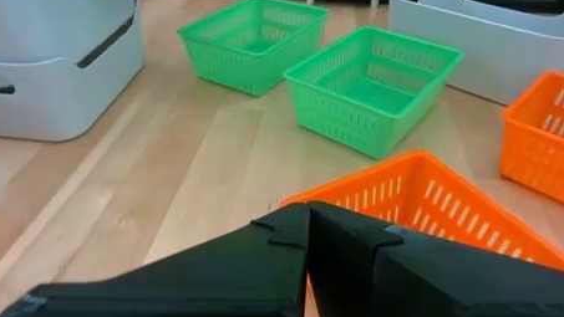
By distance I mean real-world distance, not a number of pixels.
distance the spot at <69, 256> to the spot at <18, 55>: 16.8 cm
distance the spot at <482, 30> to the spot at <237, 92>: 26.6 cm
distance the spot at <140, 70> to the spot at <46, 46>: 17.8 cm
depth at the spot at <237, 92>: 46.1 cm
